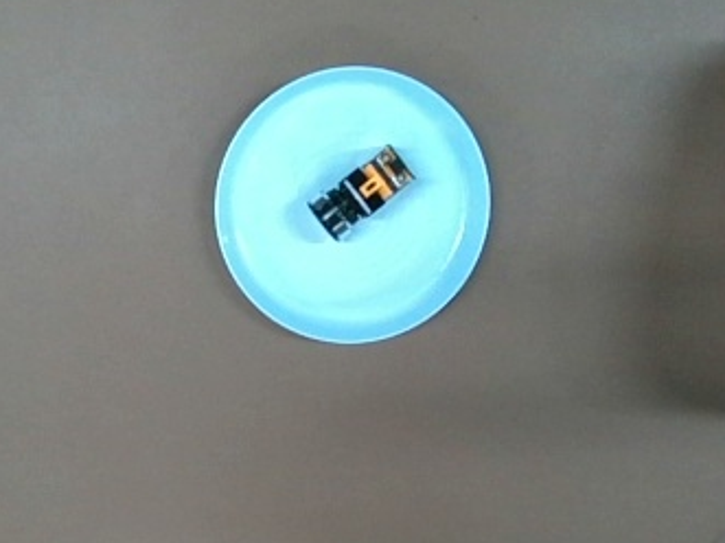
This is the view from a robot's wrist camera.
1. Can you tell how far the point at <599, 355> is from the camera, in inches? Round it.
About 25 inches.
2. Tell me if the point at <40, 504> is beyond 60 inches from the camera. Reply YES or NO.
NO
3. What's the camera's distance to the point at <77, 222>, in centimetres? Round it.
That's 59 centimetres.
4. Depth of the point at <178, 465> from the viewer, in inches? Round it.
Approximately 24 inches.
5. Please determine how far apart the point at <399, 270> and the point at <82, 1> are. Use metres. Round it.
About 0.28 metres, straight-line.
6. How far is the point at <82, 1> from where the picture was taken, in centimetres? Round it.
I'd estimate 57 centimetres.
